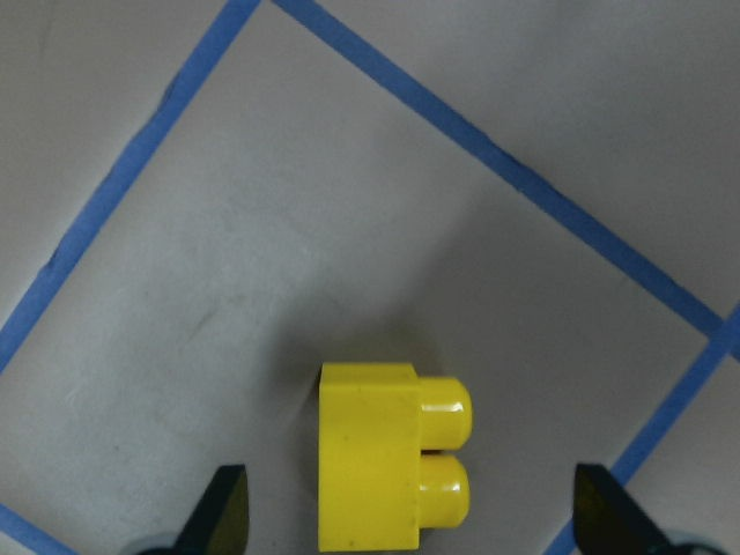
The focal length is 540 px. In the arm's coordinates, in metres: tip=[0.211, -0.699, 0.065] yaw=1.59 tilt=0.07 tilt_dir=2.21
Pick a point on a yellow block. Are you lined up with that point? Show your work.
Yellow block: at (384, 413)
Going straight down, the gripper lands at: (404, 436)
Offset right in the image ≈ -0.007 m
Offset up in the image ≈ 0.009 m
Image right, in the arm's axes = (cos(yaw), sin(yaw)) = (cos(1.59), sin(1.59)) = (-0.019, 1.000)
Image up, in the arm's axes = (-sin(yaw), cos(yaw)) = (-1.000, -0.019)
Move = offset right * image right + offset up * image up = -0.007 * (-0.019, 1.000) + 0.009 * (-1.000, -0.019) = (-0.009, -0.007) m
New position = tip + move = (0.211, -0.699) + (-0.009, -0.007) = (0.202, -0.706) m
Distance to move = sqrt((-0.009)^2 + (-0.007)^2) = 0.011 m
Lined up (within 0.02 m)? 0.011 < 0.02, so yes
